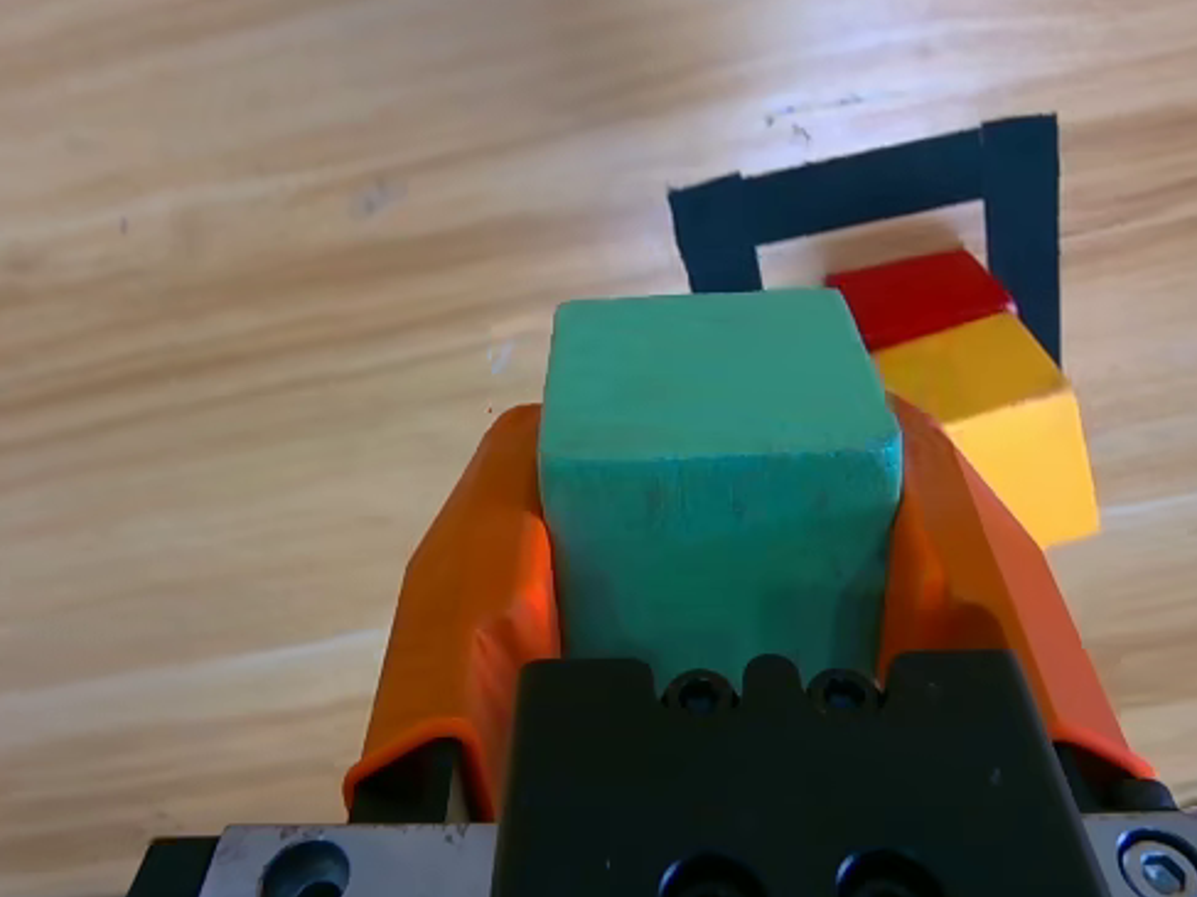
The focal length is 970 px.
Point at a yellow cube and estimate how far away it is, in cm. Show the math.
Location: (984, 379)
Edge pixels: (936, 335), (1095, 500)
Apparent size = √((1095 − 936)² + (500 − 335)²) = 229 px
Actual size ≈ 5.0 cm
Depth = focal length × actual size ÷ apparent size = 970 × 5.0 ÷ 229 = 21.2 cm
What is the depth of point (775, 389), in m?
0.118
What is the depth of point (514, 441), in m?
0.127
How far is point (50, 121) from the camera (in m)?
0.251
